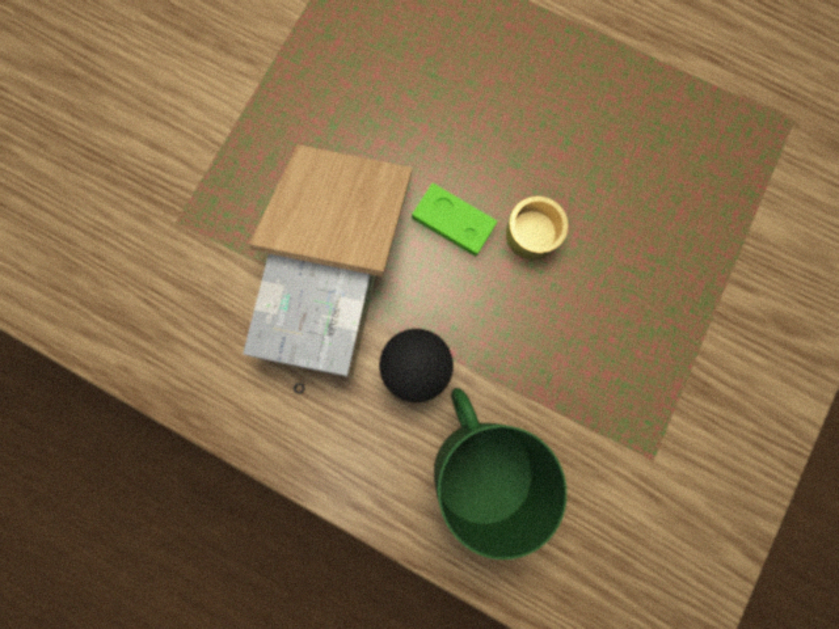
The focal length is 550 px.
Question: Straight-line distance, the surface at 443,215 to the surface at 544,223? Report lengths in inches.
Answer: 3.9 in

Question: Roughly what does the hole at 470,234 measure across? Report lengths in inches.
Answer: 0.5 in

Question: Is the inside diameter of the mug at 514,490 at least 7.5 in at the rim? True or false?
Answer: false

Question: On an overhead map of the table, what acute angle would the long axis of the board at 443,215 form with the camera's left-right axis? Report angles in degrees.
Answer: 32 deg

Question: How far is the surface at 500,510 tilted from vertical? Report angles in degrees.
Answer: 89 deg

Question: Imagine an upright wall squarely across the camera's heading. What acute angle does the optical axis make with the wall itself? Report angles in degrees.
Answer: 9 deg

